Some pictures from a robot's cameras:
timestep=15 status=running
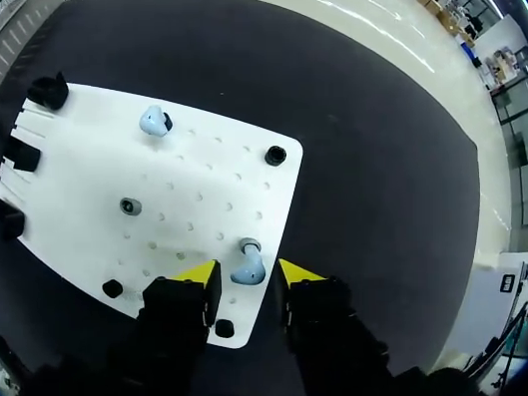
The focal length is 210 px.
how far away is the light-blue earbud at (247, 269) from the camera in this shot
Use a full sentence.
Judging by eye, the light-blue earbud at (247, 269) is 100 millimeters from the camera.
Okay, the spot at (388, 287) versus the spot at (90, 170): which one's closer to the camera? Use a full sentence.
Between the spot at (90, 170) and the spot at (388, 287), the nearer to the camera turns out to be the spot at (90, 170).
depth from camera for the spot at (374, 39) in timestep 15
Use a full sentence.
Seen from the camera, the spot at (374, 39) in timestep 15 lies at a depth of 205 millimeters.
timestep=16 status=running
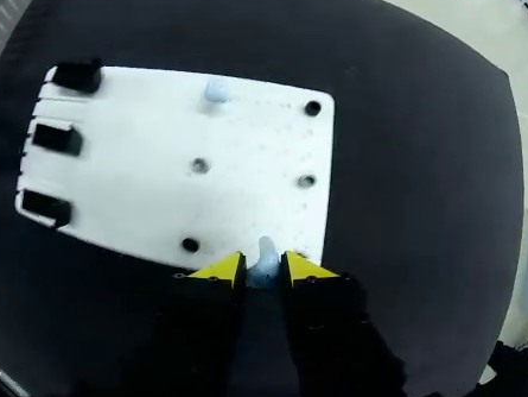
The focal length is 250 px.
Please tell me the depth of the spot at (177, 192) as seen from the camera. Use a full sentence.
From the viewpoint of this photo, the spot at (177, 192) is 184 millimeters away.
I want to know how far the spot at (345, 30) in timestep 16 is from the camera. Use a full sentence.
The z-distance from the camera to the spot at (345, 30) in timestep 16 is 215 millimeters.
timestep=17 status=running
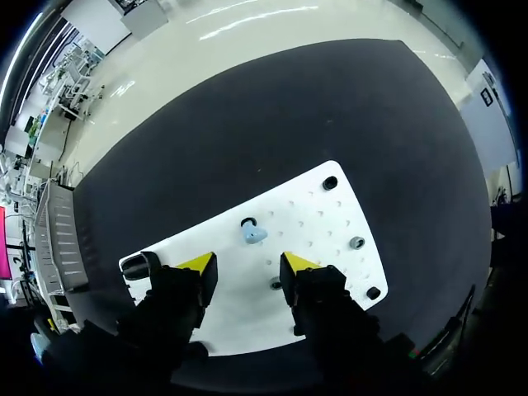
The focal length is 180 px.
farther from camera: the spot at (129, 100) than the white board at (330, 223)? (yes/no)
Yes
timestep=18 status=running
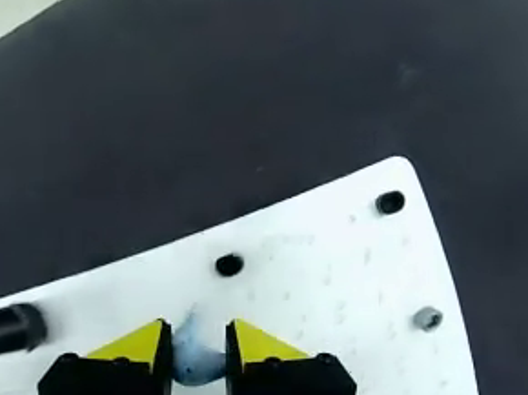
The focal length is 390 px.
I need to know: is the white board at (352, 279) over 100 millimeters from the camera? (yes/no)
Yes
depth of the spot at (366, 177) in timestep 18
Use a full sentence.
The spot at (366, 177) in timestep 18 lies at roughly 183 millimeters from the camera.
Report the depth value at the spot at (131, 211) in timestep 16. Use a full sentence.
The distance between the lens and the spot at (131, 211) in timestep 16 is 180 millimeters.
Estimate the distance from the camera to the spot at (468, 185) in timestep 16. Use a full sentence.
The camera is separated from the spot at (468, 185) in timestep 16 by 226 millimeters.
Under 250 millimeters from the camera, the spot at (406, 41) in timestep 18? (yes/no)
Yes
